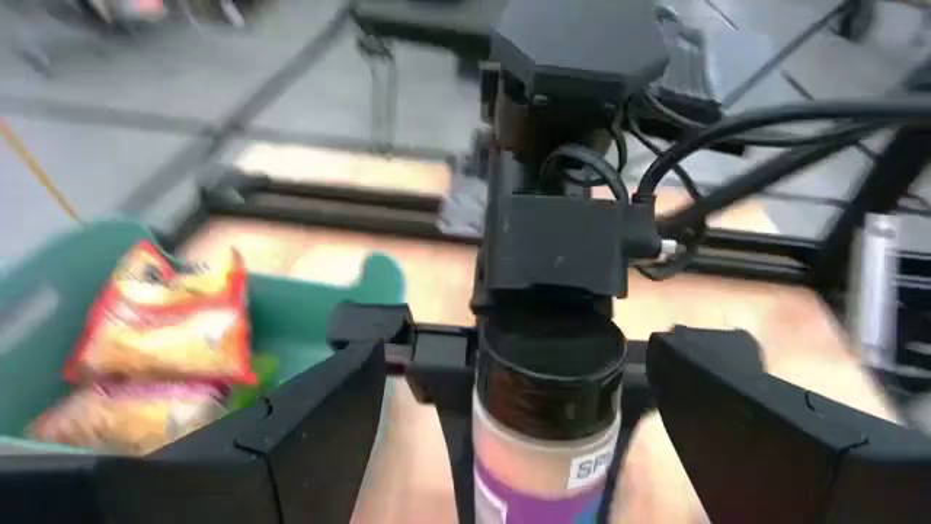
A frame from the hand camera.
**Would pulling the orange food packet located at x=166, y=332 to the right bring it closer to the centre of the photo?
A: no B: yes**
B

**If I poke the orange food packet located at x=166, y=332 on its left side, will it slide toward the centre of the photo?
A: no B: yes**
B

